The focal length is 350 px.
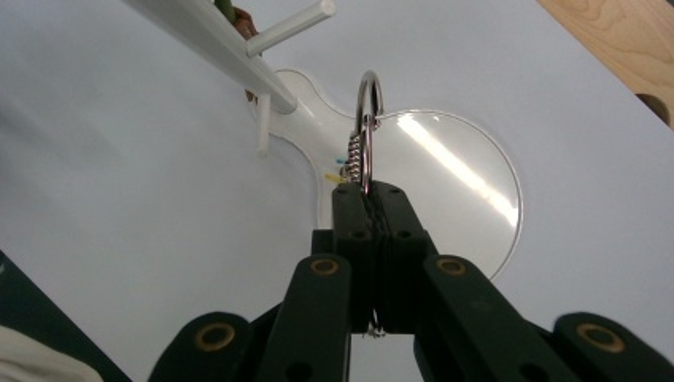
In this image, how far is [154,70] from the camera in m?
0.311

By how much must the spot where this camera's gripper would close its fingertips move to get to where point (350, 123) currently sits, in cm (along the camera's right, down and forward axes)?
(0.3, -6.4, 18.4)

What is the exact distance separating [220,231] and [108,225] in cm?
11.0

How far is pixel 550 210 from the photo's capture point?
0.950 feet

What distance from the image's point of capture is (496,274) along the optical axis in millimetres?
295

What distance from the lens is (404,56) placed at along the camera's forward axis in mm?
291

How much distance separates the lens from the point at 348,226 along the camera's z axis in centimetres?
8.7

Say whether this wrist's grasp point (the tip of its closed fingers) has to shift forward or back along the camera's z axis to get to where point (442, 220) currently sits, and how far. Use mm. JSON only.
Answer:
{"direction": "forward", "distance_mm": 177}

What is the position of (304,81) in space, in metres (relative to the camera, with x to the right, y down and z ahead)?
(-0.027, -0.092, 0.293)

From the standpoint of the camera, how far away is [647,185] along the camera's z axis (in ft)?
0.923

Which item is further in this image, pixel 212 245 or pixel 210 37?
pixel 212 245

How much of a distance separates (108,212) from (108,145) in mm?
63

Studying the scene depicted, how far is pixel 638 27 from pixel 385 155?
24.2cm

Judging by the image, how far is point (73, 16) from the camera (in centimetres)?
31.4

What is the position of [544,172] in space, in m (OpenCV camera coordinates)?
(0.174, -0.015, 0.288)

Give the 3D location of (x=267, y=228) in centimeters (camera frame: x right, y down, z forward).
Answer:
(-6.2, 3.4, 31.2)

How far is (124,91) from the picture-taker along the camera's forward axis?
31.5 cm

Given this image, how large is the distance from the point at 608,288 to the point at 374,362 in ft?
0.688

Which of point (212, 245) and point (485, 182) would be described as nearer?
point (485, 182)

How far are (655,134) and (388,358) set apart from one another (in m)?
0.291

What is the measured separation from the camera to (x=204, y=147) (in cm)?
31.2

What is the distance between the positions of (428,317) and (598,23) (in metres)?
0.351

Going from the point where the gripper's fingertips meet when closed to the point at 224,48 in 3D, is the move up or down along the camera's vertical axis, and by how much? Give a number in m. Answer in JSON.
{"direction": "up", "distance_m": 0.068}

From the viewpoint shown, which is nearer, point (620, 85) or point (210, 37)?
point (210, 37)

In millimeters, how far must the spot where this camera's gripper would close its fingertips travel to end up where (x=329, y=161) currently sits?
183
